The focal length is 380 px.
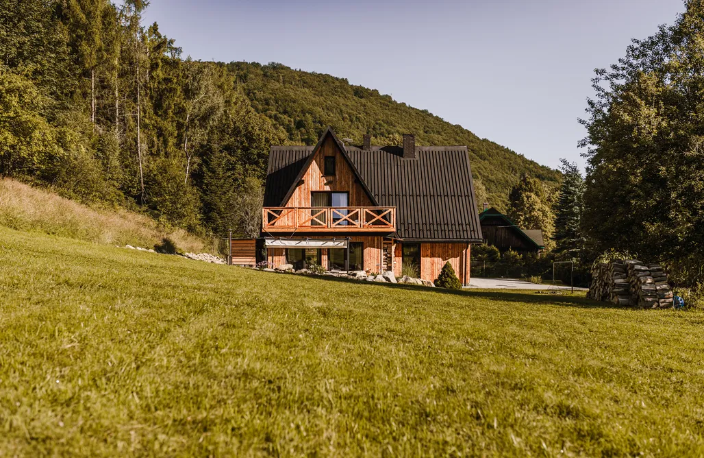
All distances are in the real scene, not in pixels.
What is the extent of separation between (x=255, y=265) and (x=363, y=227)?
776 centimetres

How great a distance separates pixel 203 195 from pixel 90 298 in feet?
131

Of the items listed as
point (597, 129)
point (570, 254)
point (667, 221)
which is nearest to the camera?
point (667, 221)

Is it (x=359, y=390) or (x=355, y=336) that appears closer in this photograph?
(x=359, y=390)

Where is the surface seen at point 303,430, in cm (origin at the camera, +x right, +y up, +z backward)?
(-42, -176, -334)

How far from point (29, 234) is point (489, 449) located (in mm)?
18208

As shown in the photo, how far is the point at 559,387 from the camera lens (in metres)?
4.75

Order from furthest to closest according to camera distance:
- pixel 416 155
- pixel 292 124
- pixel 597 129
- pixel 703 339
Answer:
pixel 292 124
pixel 416 155
pixel 597 129
pixel 703 339

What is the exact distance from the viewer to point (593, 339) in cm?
793

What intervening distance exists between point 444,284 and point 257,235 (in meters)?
25.7

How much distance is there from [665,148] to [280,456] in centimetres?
1737

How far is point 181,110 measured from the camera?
44656 mm

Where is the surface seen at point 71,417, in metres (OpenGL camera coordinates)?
(-2.24, -1.51, -3.07)

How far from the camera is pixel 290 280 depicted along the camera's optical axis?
14430 mm

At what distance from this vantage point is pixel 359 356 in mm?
5289

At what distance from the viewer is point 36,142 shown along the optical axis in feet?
71.9

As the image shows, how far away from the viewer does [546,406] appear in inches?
166

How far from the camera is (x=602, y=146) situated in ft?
55.5

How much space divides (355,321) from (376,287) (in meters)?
7.87

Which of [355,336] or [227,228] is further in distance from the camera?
[227,228]

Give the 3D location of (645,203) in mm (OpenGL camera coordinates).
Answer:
(10578, 901, -13844)

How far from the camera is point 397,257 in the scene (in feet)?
87.1

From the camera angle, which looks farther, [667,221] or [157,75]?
[157,75]
